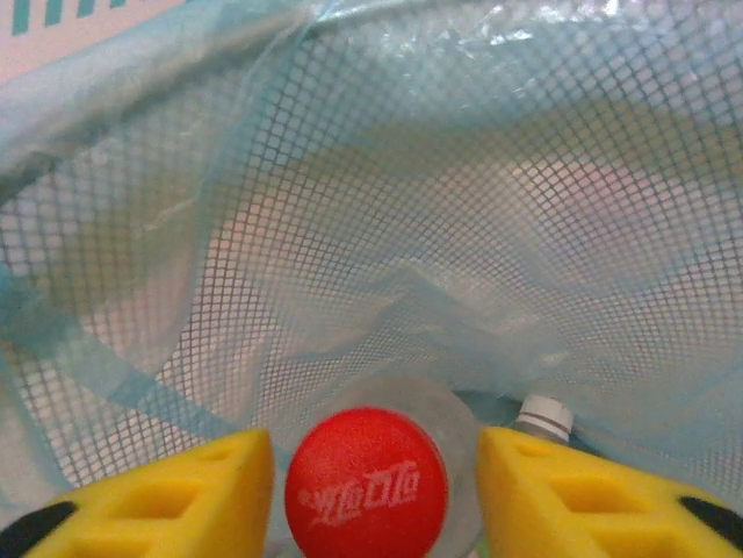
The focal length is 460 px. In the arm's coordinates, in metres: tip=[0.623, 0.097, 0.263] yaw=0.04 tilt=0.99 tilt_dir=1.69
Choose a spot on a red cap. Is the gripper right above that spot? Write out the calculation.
Red cap: at (367, 485)
Going straight down, the gripper lands at: (373, 452)
Gap right in the image ~ 0.001 m
Gap up in the image ~ -0.007 m
Image right, in the arm's axes = (cos(yaw), sin(yaw)) = (cos(0.04), sin(0.04)) = (0.999, 0.040)
Image up, in the arm's axes = (-sin(yaw), cos(yaw)) = (-0.040, 0.999)
Move = gap right * image right + gap up * image up = 0.001 * (0.999, 0.040) + (-0.007) * (-0.040, 0.999) = (0.001, -0.007) m
Goal = tip + move = (0.623, 0.097) + (0.001, -0.007) = (0.624, 0.090) m
Length of the move = sqrt(0.001**2 + (-0.007)**2) = 0.007 m
Lined up (within 0.02 m)? 0.007 < 0.02, so yes
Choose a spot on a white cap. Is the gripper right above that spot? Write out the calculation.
White cap: at (542, 416)
Going straight down, the gripper lands at: (373, 452)
Gap right in the image ~ 0.077 m
Gap up in the image ~ 0.049 m
Image right, in the arm's axes = (cos(yaw), sin(yaw)) = (cos(0.04), sin(0.04)) = (0.999, 0.040)
Image up, in the arm's axes = (-sin(yaw), cos(yaw)) = (-0.040, 0.999)
Move = gap right * image right + gap up * image up = 0.077 * (0.999, 0.040) + 0.049 * (-0.040, 0.999) = (0.075, 0.052) m
Goal = tip + move = (0.623, 0.097) + (0.075, 0.052) = (0.698, 0.149) m
Length of the move = sqrt(0.075**2 + 0.052**2) = 0.091 m
Lined up (within 0.02 m)? 0.091 >= 0.02, so no
